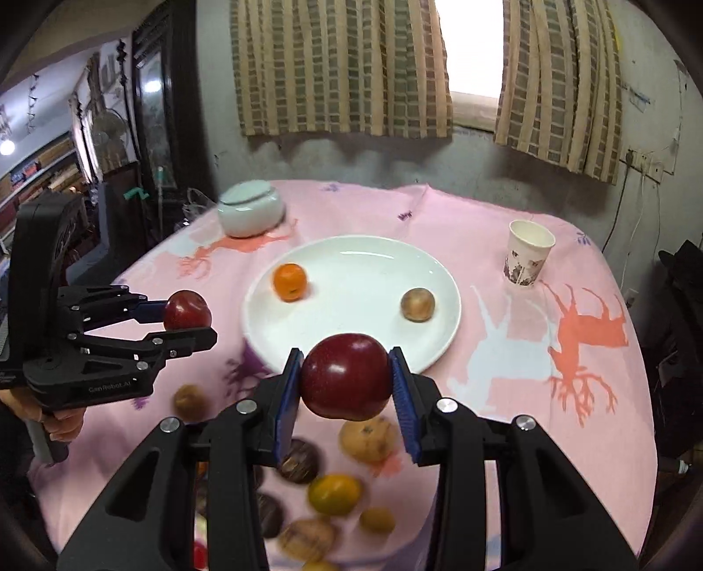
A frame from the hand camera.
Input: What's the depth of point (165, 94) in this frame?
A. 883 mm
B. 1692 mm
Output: A. 883 mm
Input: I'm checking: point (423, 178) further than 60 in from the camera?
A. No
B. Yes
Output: A. No
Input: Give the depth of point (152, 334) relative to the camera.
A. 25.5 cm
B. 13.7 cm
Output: B. 13.7 cm
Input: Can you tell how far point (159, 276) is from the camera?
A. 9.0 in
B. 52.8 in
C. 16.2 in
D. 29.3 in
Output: C. 16.2 in
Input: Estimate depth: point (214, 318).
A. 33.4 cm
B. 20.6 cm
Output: A. 33.4 cm
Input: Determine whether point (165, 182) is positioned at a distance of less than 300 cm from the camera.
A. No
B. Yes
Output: B. Yes
